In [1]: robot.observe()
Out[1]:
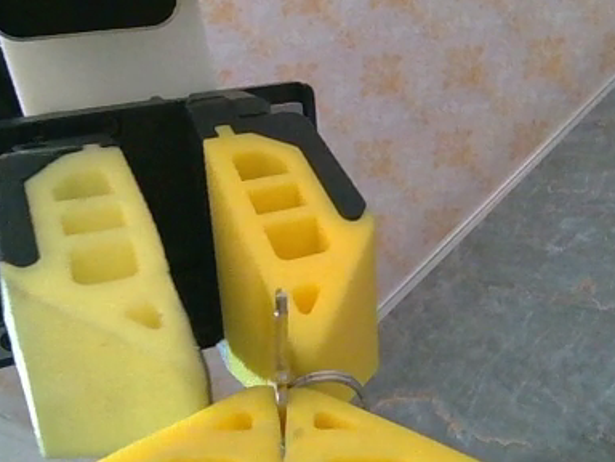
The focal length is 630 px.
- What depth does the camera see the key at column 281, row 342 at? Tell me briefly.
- 9.5cm, roughly.
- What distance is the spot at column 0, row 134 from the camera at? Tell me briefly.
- 13.7cm, roughly.
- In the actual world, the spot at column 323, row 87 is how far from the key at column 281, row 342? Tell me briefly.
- Roughly 60.9cm.
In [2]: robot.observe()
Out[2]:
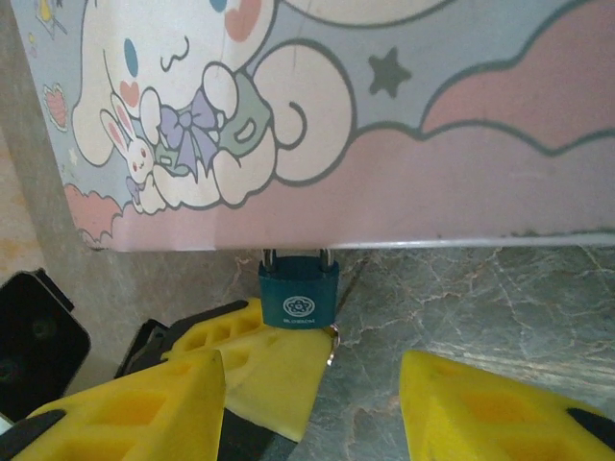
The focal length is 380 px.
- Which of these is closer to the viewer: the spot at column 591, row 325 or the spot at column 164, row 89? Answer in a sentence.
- The closer one is the spot at column 164, row 89.
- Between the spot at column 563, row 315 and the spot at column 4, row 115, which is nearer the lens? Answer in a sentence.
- The closer one is the spot at column 563, row 315.
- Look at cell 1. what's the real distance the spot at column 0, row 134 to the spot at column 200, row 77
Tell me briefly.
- Close to 5.3cm.
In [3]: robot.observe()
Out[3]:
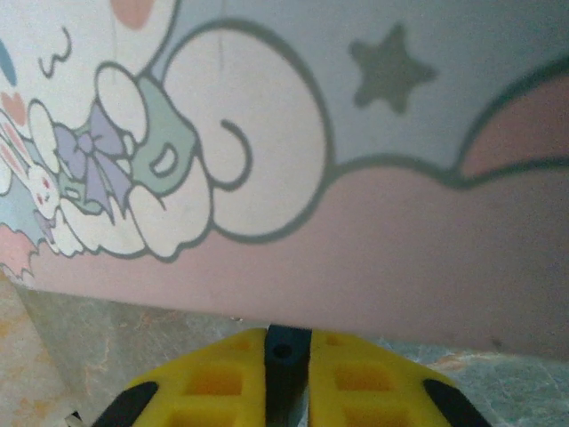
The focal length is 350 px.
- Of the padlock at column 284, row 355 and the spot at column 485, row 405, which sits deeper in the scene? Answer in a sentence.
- The spot at column 485, row 405 is more distant.
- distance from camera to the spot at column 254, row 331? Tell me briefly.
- Maybe 8.6cm.
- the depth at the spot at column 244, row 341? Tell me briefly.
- Somewhere near 8.0cm.
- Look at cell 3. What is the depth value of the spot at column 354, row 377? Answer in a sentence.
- The camera is 7.2cm from the spot at column 354, row 377.
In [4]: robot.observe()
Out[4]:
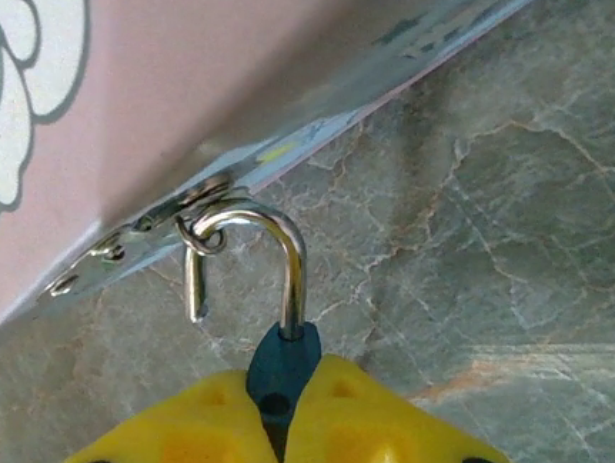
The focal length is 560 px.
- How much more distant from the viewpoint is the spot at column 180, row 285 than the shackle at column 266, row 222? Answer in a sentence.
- The spot at column 180, row 285 is farther by 8.7cm.
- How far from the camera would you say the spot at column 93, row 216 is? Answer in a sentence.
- The camera is 6.4cm from the spot at column 93, row 216.
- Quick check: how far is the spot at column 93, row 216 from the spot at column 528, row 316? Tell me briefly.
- About 8.6cm apart.
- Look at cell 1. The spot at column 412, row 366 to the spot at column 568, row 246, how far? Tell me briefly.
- About 17.4cm apart.
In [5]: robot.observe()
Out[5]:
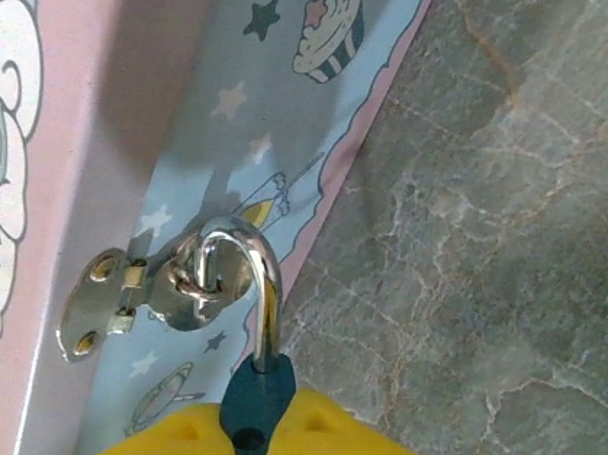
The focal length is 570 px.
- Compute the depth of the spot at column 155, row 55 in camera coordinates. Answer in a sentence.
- The camera is 6.8cm from the spot at column 155, row 55.
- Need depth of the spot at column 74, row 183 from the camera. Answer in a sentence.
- Its depth is about 7.1cm.
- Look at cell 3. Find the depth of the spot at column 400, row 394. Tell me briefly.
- 6.0cm.
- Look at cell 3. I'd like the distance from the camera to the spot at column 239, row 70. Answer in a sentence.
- The camera is 3.8cm from the spot at column 239, row 70.
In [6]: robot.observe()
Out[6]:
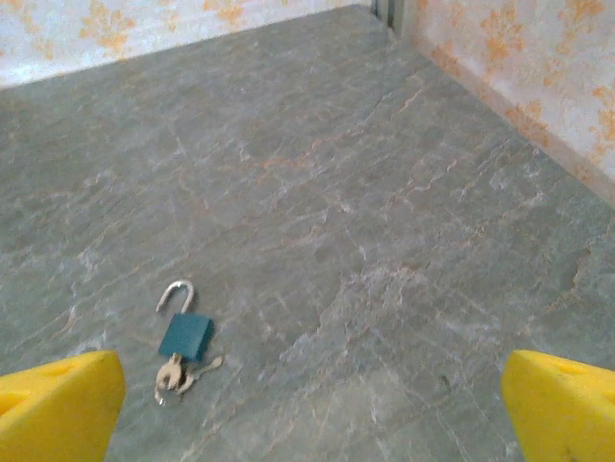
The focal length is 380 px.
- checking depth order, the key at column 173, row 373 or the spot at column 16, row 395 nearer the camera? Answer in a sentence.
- It's the spot at column 16, row 395.
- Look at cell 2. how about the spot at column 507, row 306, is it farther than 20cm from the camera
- No
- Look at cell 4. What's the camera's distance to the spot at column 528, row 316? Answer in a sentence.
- The camera is 11.3cm from the spot at column 528, row 316.
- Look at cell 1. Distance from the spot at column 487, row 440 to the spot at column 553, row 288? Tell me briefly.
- approx 13.4cm
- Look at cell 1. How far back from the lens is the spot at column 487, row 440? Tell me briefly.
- Looks like 47.1cm.
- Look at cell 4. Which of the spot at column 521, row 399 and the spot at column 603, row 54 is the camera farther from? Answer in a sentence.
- I'd go with the spot at column 521, row 399.
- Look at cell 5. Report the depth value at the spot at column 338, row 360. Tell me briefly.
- 14.5cm or so.
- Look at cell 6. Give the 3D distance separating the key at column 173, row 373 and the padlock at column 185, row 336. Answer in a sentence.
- I get 2.0cm.
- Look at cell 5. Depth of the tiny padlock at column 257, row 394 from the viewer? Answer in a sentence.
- The depth is 8.8cm.
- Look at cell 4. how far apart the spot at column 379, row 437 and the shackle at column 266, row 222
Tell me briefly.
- 3.6cm or so.
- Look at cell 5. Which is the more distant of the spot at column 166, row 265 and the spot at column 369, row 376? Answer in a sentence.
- The more distant is the spot at column 369, row 376.
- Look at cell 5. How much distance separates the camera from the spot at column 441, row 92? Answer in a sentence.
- That's 11.7cm.
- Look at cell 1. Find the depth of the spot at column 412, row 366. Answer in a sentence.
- I'd say 58.8cm.
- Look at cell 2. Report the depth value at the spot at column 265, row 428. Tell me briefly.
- Roughly 12.2cm from the viewpoint.
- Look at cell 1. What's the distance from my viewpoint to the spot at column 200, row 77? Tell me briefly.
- Somewhere near 16.6cm.
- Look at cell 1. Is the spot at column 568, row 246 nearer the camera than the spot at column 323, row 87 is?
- Yes
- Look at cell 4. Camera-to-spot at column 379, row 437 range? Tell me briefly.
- 7.4cm from the camera.
